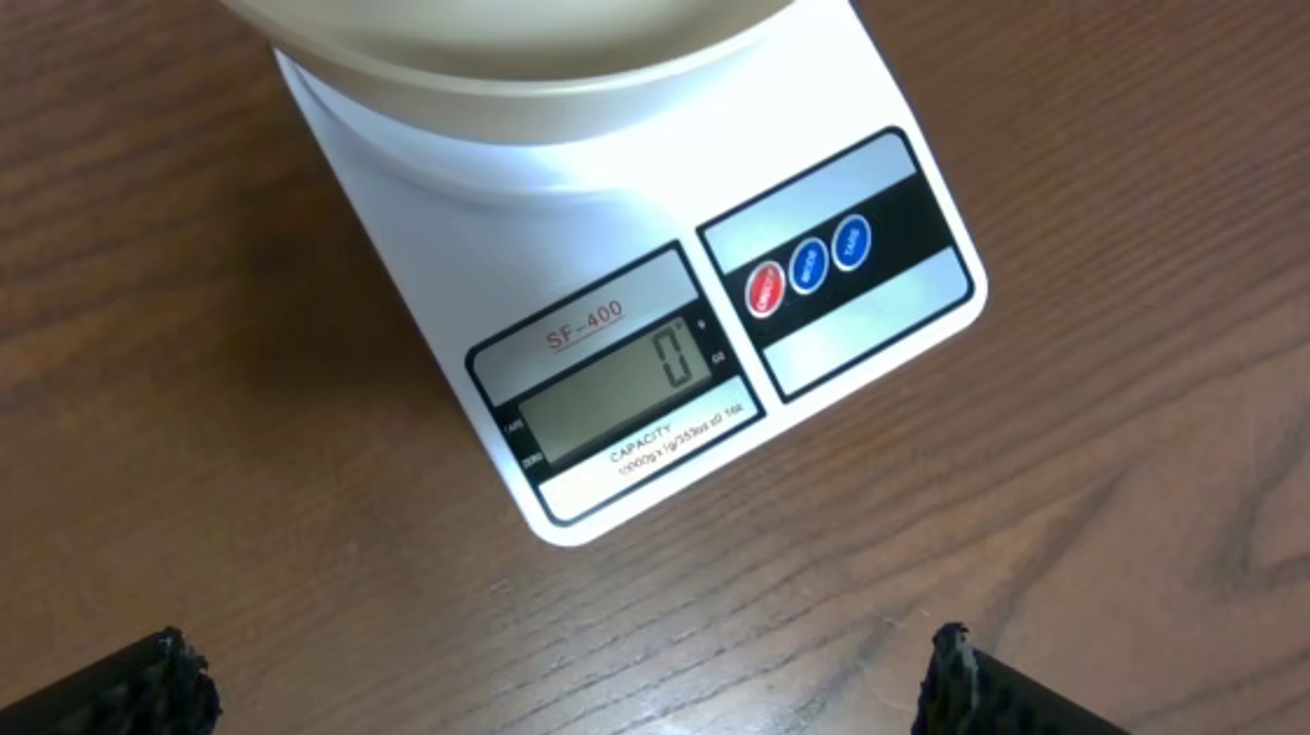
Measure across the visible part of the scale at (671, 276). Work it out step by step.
Actual span ≈ 15.2 cm
Opposite edges: (412, 310), (878, 57)
Apparent span = sqrt((878 - 412)^2 + (310 - 57)^2) = 530 px
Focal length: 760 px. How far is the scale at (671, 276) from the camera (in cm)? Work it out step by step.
Depth = focal length * actual span / apparent span = 760 * 15.2 / 530 = 21.8 cm
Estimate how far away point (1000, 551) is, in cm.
23.1
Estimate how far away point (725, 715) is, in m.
0.224
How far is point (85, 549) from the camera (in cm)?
21.7
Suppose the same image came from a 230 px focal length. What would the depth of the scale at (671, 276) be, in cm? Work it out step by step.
Depth = focal length * actual span / apparent span = 230 * 15.2 / 530 = 6.6 cm
